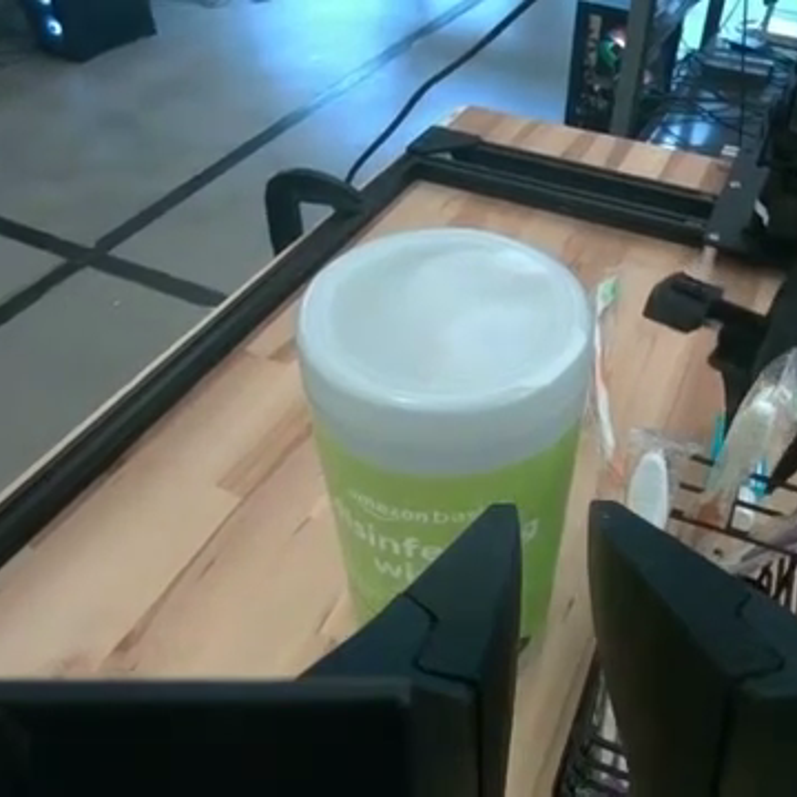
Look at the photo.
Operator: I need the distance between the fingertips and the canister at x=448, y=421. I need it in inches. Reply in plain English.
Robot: The gap from the gripper tips to the canister at x=448, y=421 is around 4.6 inches.
